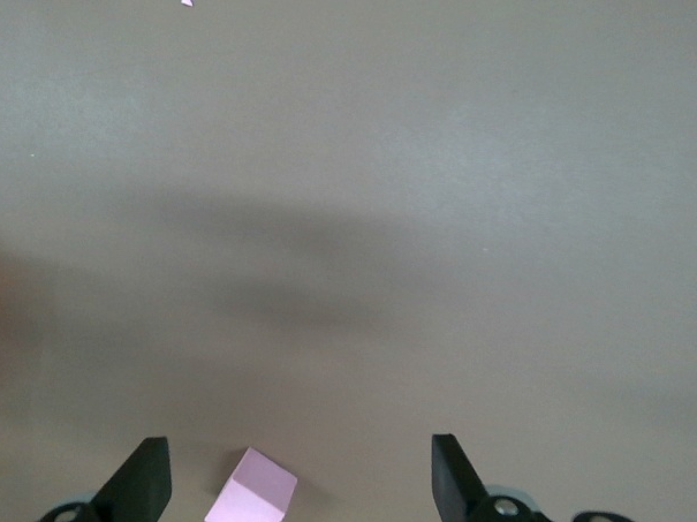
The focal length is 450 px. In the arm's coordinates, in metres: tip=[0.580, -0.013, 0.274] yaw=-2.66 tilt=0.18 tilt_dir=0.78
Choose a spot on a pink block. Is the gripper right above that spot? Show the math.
Pink block: at (250, 514)
Where the gripper would land: (366, 291)
Error right in the picture ≈ -0.109 m
Error up in the picture ≈ -0.214 m
Picture right, in the arm's axes = (cos(yaw), sin(yaw)) = (cos(-2.66), sin(-2.66)) = (-0.886, -0.463)
Picture up, in the arm's axes = (-sin(yaw), cos(yaw)) = (0.463, -0.886)
Move = error right × picture right + error up × picture up = -0.109 × (-0.886, -0.463) + (-0.214) × (0.463, -0.886) = (-0.003, 0.240) m
Target = tip + move = (0.580, -0.013) + (-0.003, 0.240) = (0.577, 0.227) m
Length of the move = √((-0.003)² + 0.240²) = 0.240 m
Lined up (within 0.02 m)? 0.240 ≥ 0.02, so no
